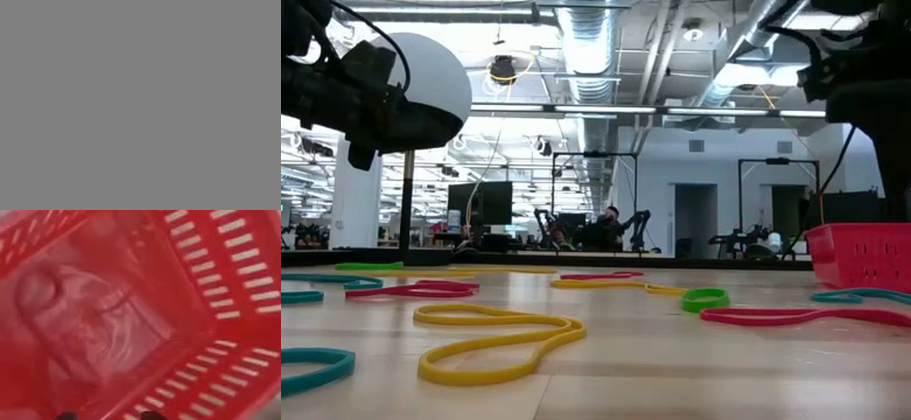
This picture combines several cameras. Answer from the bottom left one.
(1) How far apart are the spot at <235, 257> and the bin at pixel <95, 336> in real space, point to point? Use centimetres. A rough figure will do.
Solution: 7 centimetres
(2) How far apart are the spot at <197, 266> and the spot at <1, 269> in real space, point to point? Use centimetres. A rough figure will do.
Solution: 10 centimetres
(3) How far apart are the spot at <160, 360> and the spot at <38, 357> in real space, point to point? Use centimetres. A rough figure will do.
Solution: 6 centimetres
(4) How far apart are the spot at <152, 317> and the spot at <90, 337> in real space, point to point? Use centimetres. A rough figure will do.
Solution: 4 centimetres
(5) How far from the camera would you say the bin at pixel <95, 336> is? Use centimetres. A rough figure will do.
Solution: 20 centimetres
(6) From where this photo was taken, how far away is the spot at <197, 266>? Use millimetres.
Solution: 214 millimetres
